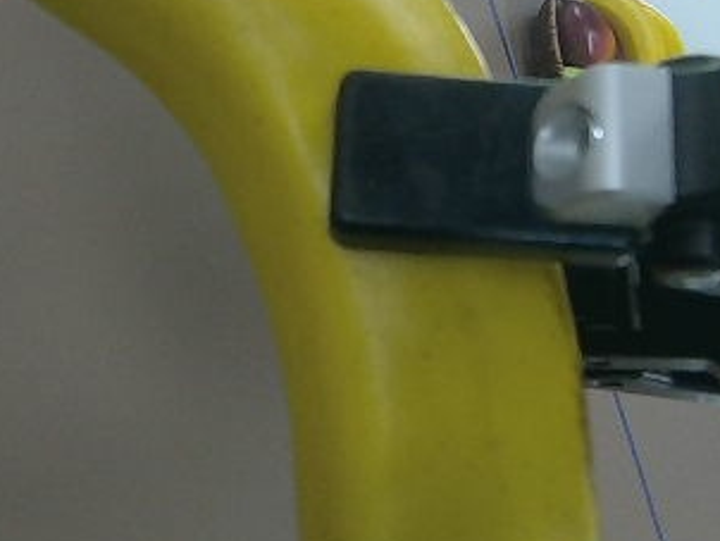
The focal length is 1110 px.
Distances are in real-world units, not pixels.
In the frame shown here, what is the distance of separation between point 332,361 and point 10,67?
0.45 metres

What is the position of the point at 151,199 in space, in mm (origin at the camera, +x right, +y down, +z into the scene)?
(-117, -40, 618)

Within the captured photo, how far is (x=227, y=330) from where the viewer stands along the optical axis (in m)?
0.65

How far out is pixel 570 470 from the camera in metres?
0.15

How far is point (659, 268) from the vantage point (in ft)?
0.46

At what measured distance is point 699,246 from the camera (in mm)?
135

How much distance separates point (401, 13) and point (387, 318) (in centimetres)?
4.3

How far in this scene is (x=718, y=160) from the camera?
13.0 cm

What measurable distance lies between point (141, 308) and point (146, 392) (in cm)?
4.4

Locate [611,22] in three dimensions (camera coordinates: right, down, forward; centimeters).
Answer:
(25.8, -25.4, 111.6)

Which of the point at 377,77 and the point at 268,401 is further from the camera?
the point at 268,401

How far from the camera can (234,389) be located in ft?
2.13

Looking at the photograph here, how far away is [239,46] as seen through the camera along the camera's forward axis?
14.7 cm

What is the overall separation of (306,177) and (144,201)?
18.88 inches

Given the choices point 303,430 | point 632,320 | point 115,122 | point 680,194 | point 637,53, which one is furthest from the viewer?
point 637,53

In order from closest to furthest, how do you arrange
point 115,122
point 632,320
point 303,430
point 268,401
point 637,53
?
point 303,430
point 632,320
point 115,122
point 268,401
point 637,53

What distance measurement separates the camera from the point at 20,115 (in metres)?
0.55

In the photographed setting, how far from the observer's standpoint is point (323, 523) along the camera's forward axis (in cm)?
15.4

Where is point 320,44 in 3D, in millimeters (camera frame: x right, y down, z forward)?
(-5, -31, 147)

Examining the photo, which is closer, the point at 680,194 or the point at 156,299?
the point at 680,194

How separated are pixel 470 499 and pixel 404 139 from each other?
0.158 ft
